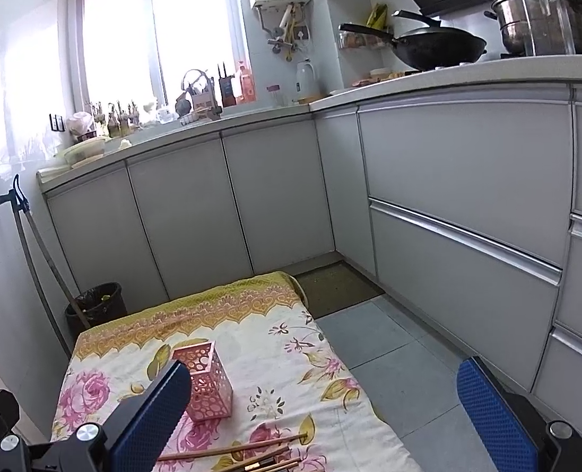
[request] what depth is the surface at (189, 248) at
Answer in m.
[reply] 1.346 m or so.
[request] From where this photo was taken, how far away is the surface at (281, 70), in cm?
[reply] The camera is 175.6 cm from the surface at (281, 70).
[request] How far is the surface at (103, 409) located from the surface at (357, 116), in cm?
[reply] I'd say 105.8 cm.
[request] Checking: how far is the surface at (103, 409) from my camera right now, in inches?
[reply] Roughly 19.1 in.
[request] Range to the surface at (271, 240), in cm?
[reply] About 145.5 cm.
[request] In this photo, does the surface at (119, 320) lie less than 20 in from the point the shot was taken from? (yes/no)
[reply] no
